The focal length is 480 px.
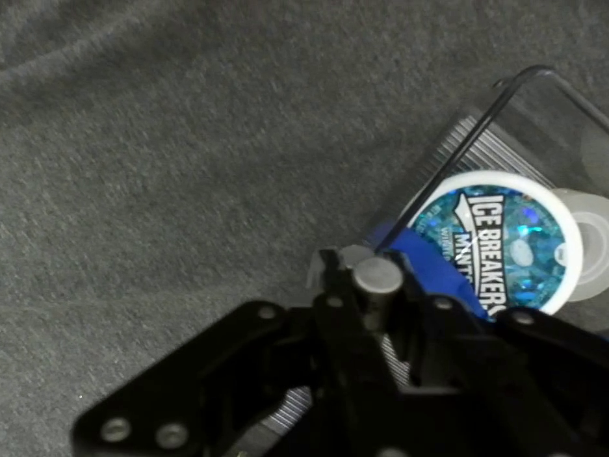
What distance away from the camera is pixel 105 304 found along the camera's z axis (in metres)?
0.25

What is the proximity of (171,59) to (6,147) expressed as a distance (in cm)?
9.3

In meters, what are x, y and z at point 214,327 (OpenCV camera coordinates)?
(-0.021, 0.024, 0.112)

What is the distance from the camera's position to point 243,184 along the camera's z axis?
0.800ft

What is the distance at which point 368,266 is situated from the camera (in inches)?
5.93

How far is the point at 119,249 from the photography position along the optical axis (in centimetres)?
24.6

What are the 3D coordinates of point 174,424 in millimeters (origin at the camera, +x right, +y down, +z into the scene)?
(-23, 35, 83)

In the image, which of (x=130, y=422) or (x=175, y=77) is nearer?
(x=130, y=422)

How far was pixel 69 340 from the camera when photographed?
255mm

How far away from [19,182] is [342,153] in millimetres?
164

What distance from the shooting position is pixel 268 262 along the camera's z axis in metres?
0.26

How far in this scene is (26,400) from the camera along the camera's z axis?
0.26m

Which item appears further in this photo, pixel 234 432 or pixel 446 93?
pixel 446 93

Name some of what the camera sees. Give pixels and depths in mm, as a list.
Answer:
- mint tin (513, 249): 231 mm
- marker (379, 274): 148 mm

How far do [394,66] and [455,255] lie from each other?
0.10 meters

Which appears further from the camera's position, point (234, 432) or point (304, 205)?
point (304, 205)

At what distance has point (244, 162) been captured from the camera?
241 mm

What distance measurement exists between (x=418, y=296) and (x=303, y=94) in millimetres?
136
